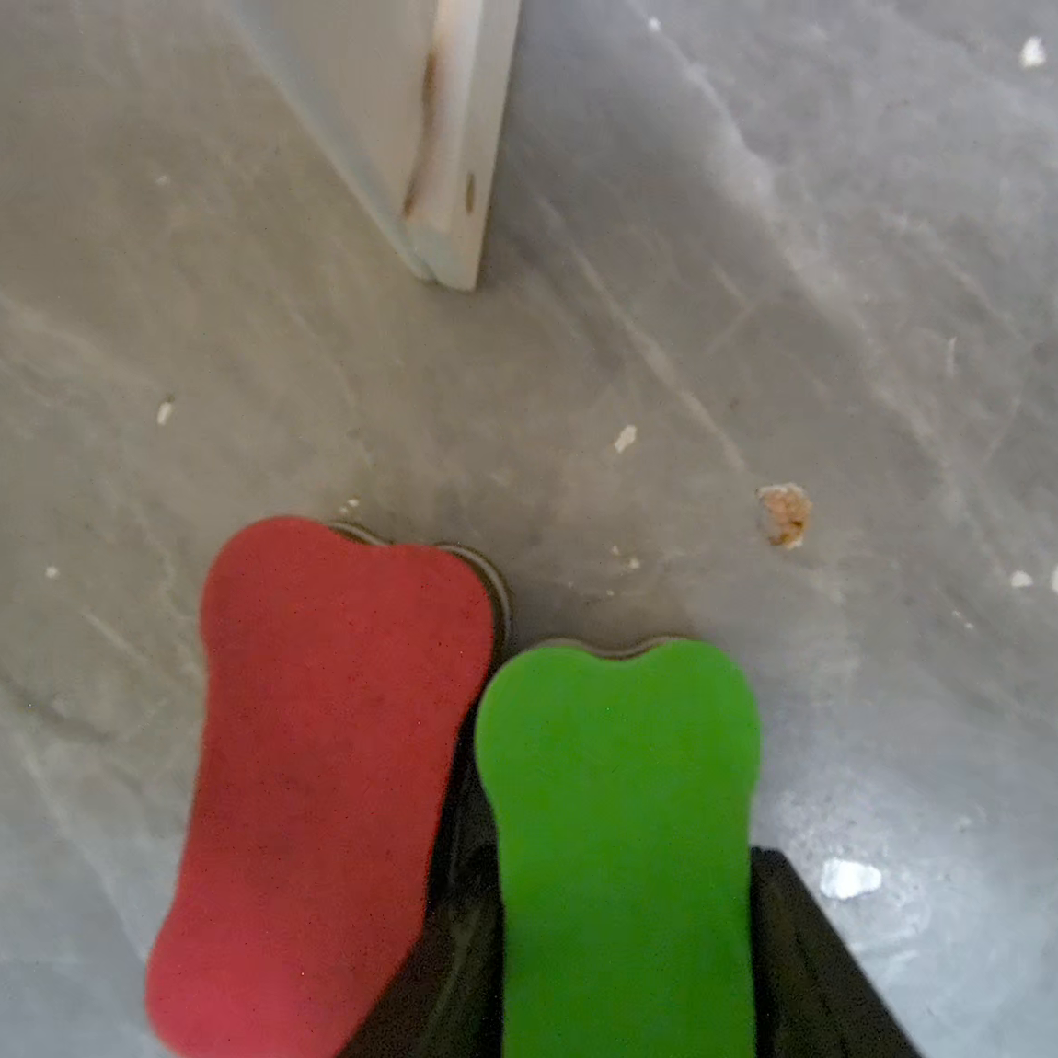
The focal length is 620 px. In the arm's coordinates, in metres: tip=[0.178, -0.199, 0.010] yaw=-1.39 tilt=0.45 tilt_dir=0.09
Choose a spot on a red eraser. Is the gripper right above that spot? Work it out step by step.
Red eraser: at (331, 765)
Spot straight below the gripper: (617, 882)
Gap right in the image ≈ -0.040 m
Gap up in the image ≈ 0.020 m
Image right, in the arm's axes = (cos(yaw), sin(yaw)) = (cos(-1.39), sin(-1.39)) = (0.180, -0.984)
Image up, in the arm's axes = (-sin(yaw), cos(yaw)) = (0.984, 0.180)
Move = gap right * image right + gap up * image up = -0.040 * (0.180, -0.984) + 0.020 * (0.984, 0.180) = (0.012, 0.043) m
Goal = tip + move = (0.178, -0.199) + (0.012, 0.043) = (0.190, -0.156) m
Distance to move = sqrt(0.012^2 + 0.043^2) = 0.045 m
Lined up (within 0.02 m)? 0.045 >= 0.02, so no
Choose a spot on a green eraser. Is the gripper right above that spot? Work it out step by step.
Green eraser: at (620, 744)
Spot straight below the gripper: (617, 882)
Gap right in the image ≈ 0.000 m
Gap up in the image ≈ 0.023 m
Image right, in the arm's axes = (cos(yaw), sin(yaw)) = (cos(-1.39), sin(-1.39)) = (0.180, -0.984)
Image up, in the arm's axes = (-sin(yaw), cos(yaw)) = (0.984, 0.180)
Move = gap right * image right + gap up * image up = 0.000 * (0.180, -0.984) + 0.023 * (0.984, 0.180) = (0.023, 0.004) m
Goal = tip + move = (0.178, -0.199) + (0.023, 0.004) = (0.201, -0.195) m
Distance to move = sqrt(0.023^2 + 0.004^2) = 0.023 m
Lined up (within 0.02 m)? 0.023 >= 0.02, so no
